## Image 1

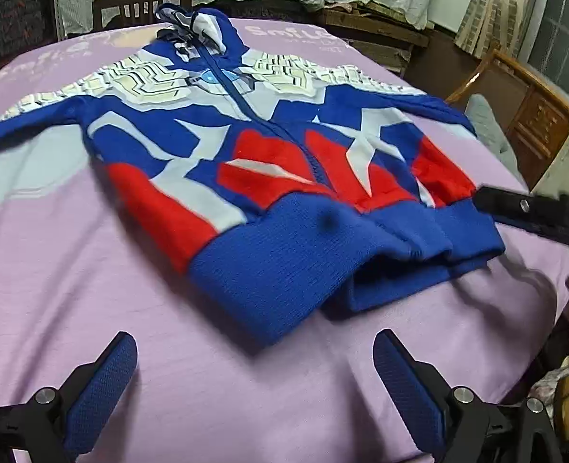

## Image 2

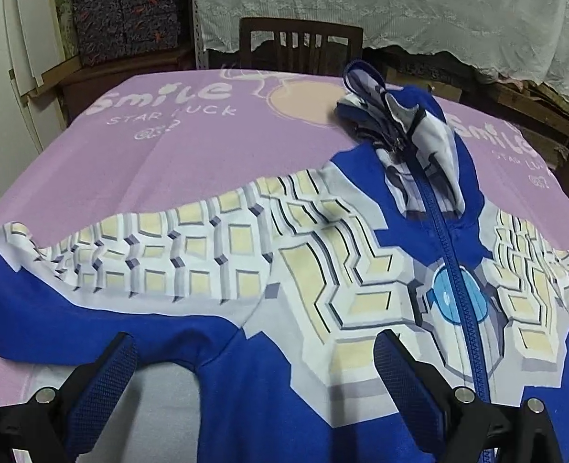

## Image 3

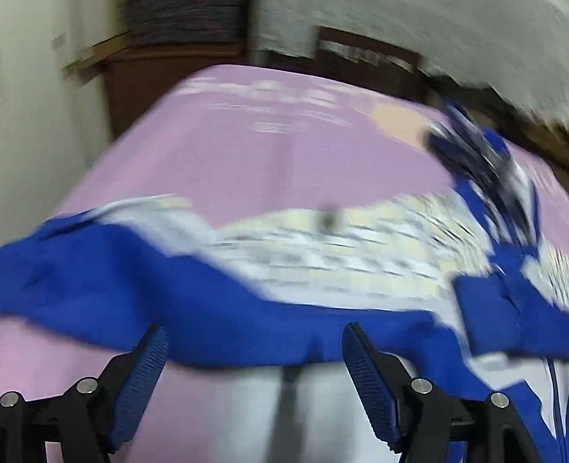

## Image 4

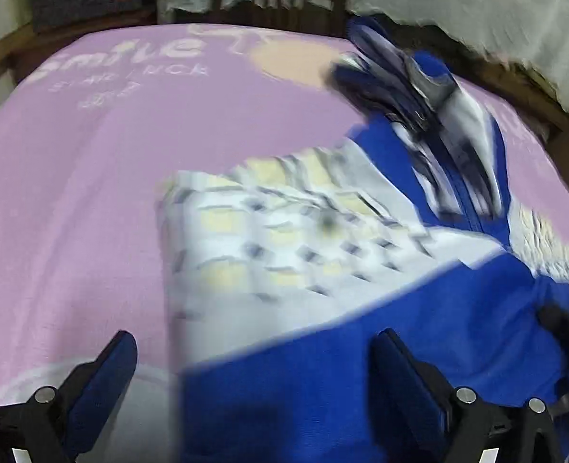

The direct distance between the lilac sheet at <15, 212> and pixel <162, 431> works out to 16.6cm.
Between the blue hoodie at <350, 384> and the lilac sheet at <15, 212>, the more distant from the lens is the lilac sheet.
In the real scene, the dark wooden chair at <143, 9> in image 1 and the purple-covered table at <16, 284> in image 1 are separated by 111.2cm, point to point.
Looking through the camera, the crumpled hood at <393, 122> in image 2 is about 28.5cm away.
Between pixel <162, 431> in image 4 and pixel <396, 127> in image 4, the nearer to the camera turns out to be pixel <162, 431> in image 4.
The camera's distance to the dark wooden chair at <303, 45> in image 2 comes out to 75.3cm.
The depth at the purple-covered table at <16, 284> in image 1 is 11.6cm.
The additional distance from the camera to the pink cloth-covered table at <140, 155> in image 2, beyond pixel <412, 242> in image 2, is 6.9cm.
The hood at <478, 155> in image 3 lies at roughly 32.5cm from the camera.
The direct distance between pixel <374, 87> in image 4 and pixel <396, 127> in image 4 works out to 5.9cm.
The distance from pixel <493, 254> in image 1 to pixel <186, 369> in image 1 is 23.2cm.
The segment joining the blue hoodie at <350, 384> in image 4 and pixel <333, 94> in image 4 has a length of 27.4cm.
